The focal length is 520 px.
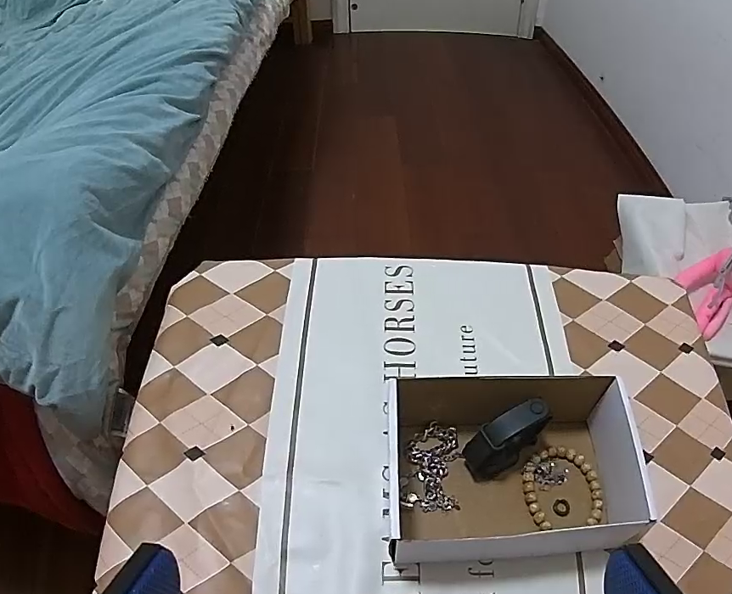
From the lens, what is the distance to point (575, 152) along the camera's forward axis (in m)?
1.532

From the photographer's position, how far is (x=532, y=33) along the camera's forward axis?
2217mm

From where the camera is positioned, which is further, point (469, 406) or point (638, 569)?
point (469, 406)

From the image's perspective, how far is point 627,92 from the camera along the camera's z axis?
1461mm

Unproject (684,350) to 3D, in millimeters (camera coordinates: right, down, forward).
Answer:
(327, 43, 463)

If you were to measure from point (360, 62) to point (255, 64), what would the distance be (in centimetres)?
103.5

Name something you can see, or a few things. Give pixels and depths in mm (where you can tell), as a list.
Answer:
- silver chain (430, 469)
- black wristband (504, 435): 355 mm
- wooden bead bracelet (564, 490)
- table (216, 499): 377 mm
- shallow white cardboard box (627, 444): 334 mm

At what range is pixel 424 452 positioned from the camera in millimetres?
394

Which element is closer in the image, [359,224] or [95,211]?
[95,211]

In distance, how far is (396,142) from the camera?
154.0cm

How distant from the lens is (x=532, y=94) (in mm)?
1805

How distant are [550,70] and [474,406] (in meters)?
2.036

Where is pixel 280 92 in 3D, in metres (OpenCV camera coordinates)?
(-0.314, -0.766, 1.817)

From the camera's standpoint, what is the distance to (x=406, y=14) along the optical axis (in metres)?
2.186

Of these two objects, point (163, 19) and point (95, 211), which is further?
point (163, 19)

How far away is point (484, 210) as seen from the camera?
131.5cm

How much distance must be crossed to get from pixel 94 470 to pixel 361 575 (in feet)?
1.081
